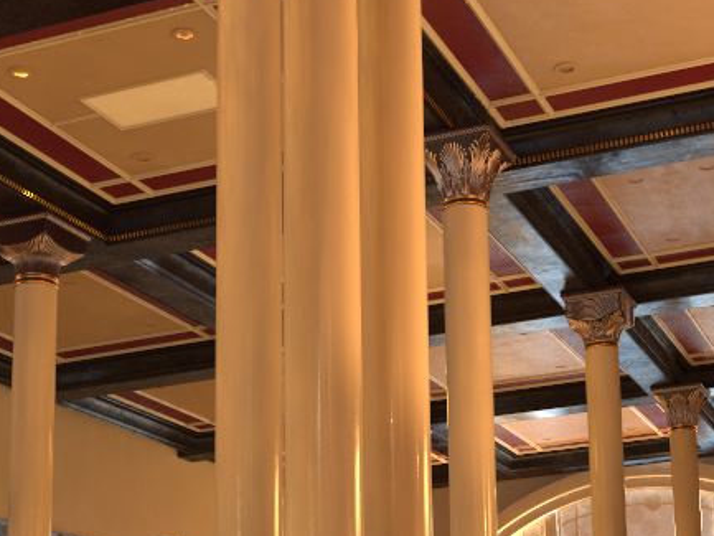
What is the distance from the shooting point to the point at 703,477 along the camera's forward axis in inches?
878

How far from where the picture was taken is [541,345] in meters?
17.6

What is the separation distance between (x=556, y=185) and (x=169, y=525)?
1017 cm

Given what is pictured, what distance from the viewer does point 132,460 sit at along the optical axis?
2048cm

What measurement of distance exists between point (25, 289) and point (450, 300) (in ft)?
12.9

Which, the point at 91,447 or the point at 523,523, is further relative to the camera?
the point at 523,523

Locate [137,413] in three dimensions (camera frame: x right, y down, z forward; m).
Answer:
(-2.97, 2.01, 20.04)

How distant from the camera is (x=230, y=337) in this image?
24.9ft

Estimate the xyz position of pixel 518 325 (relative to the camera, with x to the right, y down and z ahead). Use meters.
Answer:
(1.79, 0.63, 15.86)

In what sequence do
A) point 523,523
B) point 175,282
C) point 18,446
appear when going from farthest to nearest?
point 523,523 > point 175,282 > point 18,446

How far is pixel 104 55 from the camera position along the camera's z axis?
35.8 ft

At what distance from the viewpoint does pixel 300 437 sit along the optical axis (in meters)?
6.29

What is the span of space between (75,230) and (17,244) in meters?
0.53

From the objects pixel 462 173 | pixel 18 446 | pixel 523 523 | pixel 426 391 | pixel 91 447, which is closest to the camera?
pixel 426 391

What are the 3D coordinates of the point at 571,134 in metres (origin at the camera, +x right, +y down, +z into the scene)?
(1.72, -1.06, 11.83)

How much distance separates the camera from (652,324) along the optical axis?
1673 centimetres

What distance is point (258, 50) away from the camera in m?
8.14

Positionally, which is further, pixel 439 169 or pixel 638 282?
pixel 638 282

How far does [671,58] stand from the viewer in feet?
35.8

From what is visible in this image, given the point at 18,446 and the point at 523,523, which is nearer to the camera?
the point at 18,446

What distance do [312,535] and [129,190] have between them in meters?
7.46

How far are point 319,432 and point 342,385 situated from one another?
9.6 inches

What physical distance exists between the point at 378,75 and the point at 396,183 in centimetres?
61
